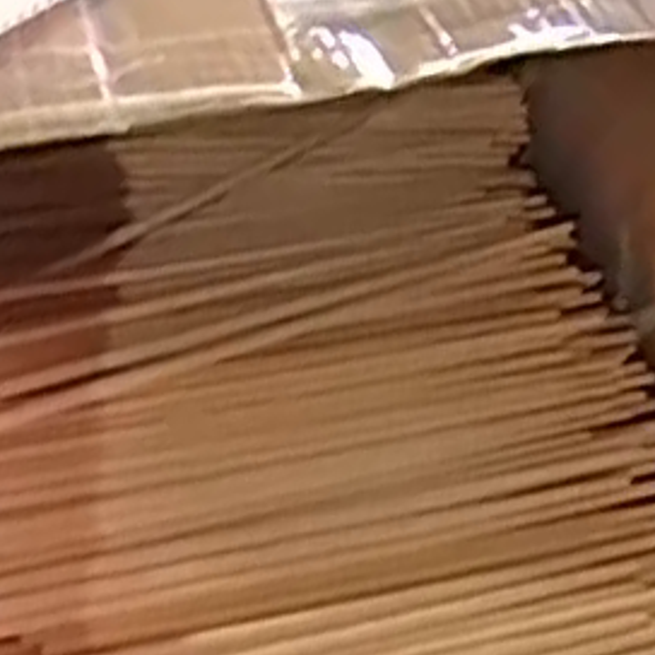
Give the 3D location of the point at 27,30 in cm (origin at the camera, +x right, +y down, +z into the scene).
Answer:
(-10.0, -9.9, 44.3)

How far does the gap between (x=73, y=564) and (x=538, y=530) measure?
0.166 m

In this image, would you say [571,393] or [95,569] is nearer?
[95,569]

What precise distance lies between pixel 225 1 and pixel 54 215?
0.397ft

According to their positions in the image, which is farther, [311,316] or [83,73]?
[311,316]

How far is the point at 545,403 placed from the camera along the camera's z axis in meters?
0.502

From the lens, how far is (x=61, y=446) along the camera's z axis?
44.5cm

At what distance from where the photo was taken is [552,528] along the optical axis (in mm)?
484

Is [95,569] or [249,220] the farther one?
[249,220]

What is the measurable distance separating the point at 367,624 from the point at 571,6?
219 mm

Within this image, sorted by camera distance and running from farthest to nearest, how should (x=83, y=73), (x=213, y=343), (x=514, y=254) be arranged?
(x=514, y=254) → (x=213, y=343) → (x=83, y=73)

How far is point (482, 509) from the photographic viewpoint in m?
0.480

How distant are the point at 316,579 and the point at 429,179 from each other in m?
0.190

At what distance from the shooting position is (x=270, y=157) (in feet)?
1.862

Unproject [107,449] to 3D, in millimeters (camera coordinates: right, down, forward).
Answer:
(-74, 41, 449)

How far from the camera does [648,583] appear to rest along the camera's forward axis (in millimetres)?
485

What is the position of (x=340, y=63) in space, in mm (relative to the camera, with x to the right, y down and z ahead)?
(4, -85, 435)

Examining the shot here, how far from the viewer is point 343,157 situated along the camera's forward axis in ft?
1.878

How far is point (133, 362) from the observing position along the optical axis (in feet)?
1.526

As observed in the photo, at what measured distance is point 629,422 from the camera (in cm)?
51.5

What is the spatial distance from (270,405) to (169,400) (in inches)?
1.44

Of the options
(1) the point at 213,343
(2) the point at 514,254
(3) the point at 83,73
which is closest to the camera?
(3) the point at 83,73

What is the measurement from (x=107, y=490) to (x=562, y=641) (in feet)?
0.546
